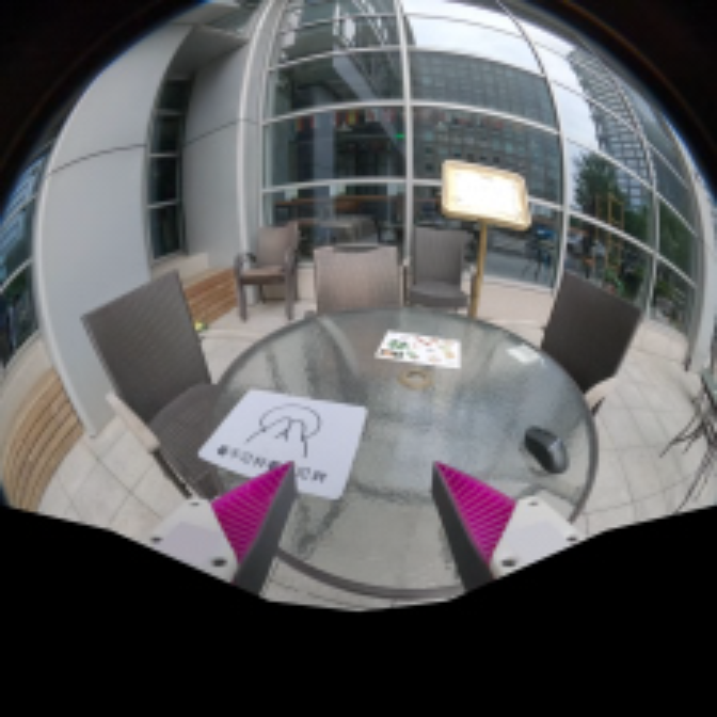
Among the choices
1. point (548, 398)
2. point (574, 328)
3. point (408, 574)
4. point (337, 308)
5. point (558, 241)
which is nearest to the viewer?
point (408, 574)

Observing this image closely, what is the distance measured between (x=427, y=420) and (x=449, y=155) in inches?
115.61

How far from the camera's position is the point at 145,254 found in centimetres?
165.1

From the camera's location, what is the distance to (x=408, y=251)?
2802 millimetres

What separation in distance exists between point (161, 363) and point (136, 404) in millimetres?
225

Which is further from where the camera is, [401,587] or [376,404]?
[376,404]

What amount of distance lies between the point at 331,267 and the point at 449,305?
1.16m

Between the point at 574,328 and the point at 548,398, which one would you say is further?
the point at 574,328

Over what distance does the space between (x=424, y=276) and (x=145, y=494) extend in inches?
112.92

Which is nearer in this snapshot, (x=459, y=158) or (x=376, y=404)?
(x=376, y=404)

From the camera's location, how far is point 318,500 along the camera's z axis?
0.36 meters

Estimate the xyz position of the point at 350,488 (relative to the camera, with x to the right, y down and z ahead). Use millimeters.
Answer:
(-13, 194, 386)

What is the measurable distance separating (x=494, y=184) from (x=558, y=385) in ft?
3.33

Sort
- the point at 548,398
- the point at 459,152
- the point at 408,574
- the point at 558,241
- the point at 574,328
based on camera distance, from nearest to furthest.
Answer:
the point at 408,574 < the point at 548,398 < the point at 574,328 < the point at 459,152 < the point at 558,241

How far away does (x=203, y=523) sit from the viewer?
79mm

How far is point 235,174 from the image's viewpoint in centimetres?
251.0

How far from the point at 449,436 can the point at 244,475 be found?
35.9 cm

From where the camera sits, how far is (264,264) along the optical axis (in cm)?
307.8

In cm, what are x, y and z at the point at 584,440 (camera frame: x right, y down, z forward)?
(47.4, 17.4, 42.1)

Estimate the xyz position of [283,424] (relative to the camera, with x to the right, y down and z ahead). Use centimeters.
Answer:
(-14.2, 12.4, 50.1)

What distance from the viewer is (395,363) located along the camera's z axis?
0.68 metres

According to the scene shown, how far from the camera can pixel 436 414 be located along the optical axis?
523 mm

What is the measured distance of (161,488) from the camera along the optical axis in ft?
3.57
